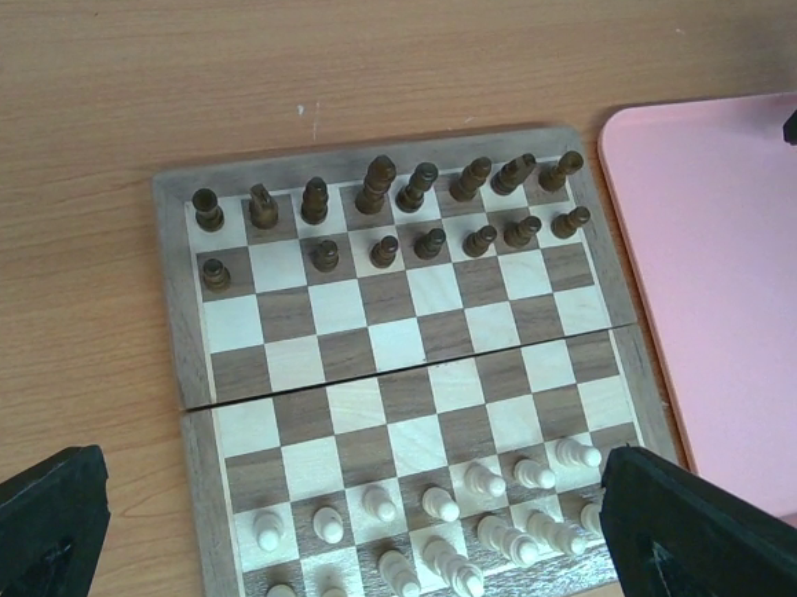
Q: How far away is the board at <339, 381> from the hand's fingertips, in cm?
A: That's about 21.8 cm.
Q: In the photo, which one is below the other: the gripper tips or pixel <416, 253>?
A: The gripper tips appear below pixel <416, 253> in the photo.
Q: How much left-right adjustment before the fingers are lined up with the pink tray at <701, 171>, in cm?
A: Estimate: 26.5 cm right.
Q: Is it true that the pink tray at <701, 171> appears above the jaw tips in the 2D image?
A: Yes.
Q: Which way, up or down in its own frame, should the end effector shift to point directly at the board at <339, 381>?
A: It's down.
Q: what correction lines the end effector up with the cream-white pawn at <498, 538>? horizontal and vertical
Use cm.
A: Shift 7.6 cm right and 16.7 cm down.
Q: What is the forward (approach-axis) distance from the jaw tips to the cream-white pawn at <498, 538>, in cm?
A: Estimated 12.8 cm.
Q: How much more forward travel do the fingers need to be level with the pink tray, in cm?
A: 33.7 cm along the approach axis.
